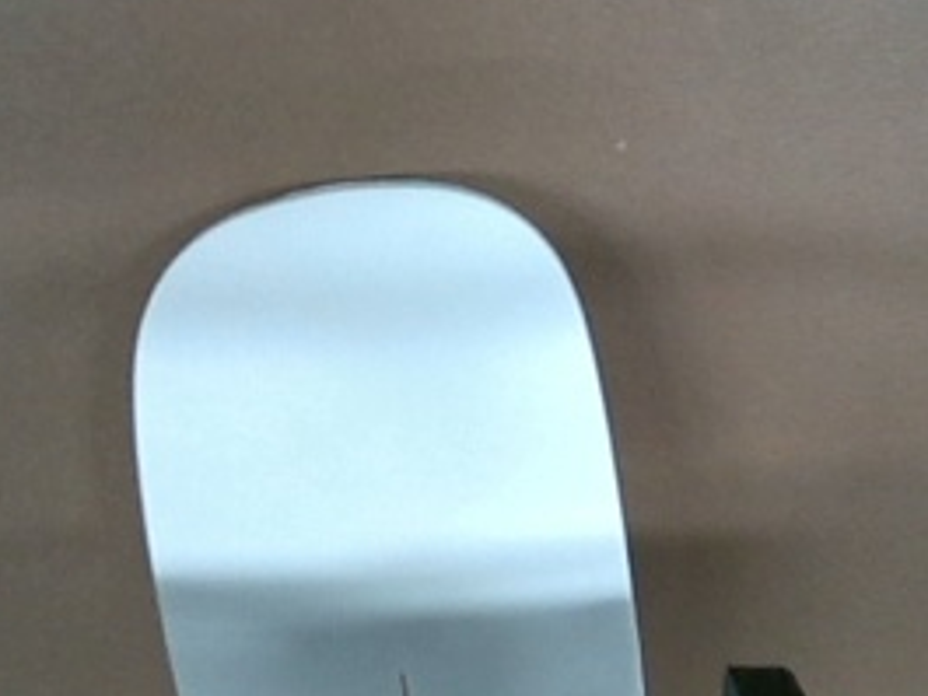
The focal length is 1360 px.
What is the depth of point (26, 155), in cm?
17.4
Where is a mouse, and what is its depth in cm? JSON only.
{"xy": [369, 389], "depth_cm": 16.3}
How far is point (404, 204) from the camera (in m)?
0.17
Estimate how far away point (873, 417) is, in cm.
18.0
